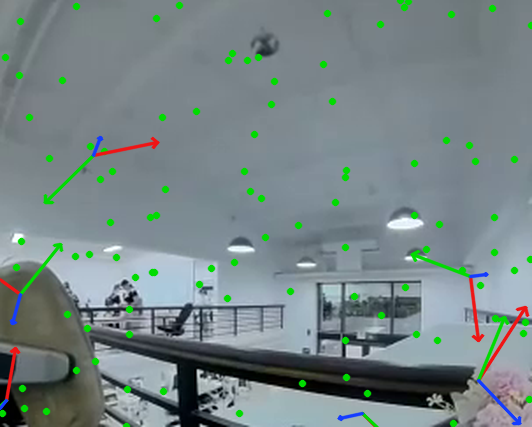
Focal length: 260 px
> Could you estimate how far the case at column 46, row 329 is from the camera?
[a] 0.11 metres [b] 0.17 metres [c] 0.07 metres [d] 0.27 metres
b
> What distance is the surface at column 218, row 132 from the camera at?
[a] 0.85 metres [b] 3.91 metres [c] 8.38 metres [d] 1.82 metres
b
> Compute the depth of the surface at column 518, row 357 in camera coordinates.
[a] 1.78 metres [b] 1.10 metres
b
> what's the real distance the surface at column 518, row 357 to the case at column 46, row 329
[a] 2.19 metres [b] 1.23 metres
a
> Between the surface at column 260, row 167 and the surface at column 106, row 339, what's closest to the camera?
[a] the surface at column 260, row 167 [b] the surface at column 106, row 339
b
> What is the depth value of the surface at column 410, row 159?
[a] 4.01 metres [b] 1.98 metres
a
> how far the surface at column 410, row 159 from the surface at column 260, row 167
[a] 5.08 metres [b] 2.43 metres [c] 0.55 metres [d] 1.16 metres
b
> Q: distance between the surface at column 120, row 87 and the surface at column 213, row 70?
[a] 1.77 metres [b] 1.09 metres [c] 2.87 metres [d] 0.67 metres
b
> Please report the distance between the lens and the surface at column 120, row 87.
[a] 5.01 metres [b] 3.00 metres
b
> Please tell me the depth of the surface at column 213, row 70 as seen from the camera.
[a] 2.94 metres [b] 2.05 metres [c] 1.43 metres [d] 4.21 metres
a
